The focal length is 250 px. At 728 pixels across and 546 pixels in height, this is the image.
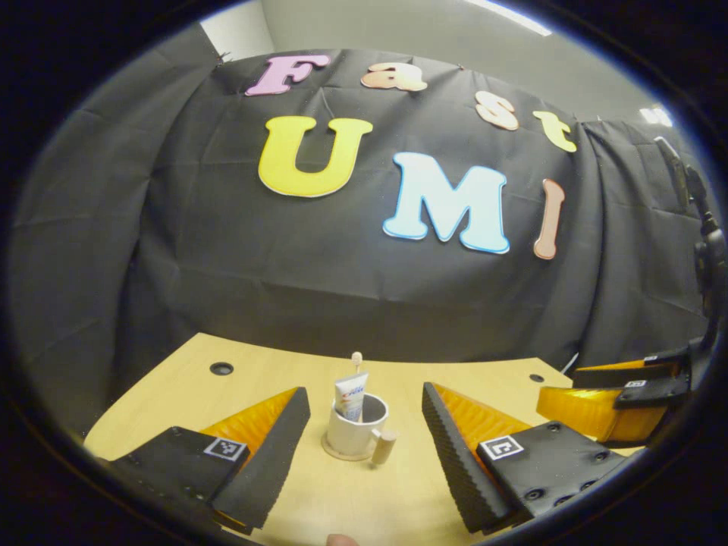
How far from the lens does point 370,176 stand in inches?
27.00

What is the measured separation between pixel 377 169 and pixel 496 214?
16.62 inches

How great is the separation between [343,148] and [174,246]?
0.66m

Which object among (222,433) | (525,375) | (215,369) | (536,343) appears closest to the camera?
(222,433)

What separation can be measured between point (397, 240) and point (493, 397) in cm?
56.6

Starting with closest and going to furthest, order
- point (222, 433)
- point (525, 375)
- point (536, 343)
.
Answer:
point (222, 433), point (525, 375), point (536, 343)

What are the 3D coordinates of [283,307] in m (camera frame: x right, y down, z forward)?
(-0.234, 0.114, 0.677)

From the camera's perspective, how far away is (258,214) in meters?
0.66

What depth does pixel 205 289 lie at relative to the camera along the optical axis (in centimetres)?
64.9

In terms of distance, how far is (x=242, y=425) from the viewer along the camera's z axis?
83 millimetres

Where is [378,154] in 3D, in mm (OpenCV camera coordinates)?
(45, -429, 689)

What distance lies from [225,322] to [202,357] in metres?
0.19

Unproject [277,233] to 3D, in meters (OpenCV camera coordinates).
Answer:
(-0.252, -0.132, 0.667)

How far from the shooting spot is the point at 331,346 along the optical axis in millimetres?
696

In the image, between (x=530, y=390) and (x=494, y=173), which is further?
(x=494, y=173)

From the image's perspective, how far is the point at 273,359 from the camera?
1.914ft

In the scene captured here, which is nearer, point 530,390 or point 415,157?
point 530,390

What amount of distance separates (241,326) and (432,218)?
0.69m

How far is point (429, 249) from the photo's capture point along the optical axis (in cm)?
70.5

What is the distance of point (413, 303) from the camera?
71.0 cm

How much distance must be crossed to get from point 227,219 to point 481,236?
0.79m

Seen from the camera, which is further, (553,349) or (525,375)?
(553,349)

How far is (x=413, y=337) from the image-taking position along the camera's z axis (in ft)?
2.35
